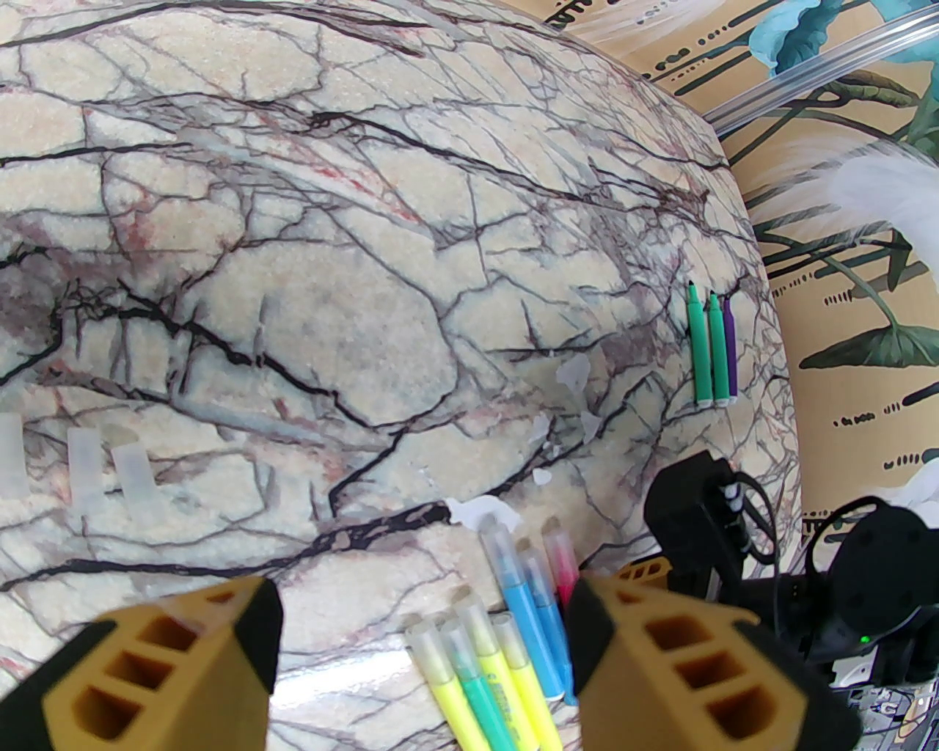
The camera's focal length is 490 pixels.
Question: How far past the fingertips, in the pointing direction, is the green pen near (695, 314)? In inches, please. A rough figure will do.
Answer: approx. 12 inches

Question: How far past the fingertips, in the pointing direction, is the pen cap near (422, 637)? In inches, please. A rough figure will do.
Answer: approx. 3 inches

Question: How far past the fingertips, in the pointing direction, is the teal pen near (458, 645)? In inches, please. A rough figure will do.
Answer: approx. 3 inches

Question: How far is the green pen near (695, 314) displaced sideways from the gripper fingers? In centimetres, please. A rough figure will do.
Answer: right by 27 centimetres

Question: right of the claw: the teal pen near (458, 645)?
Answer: yes

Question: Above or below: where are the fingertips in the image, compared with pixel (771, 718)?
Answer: above

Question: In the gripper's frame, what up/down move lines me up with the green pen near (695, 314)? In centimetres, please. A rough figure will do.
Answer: down by 6 centimetres

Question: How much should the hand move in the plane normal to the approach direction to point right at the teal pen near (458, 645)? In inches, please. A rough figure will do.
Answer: right by 1 inch; down by 6 inches

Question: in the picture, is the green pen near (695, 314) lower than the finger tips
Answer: no

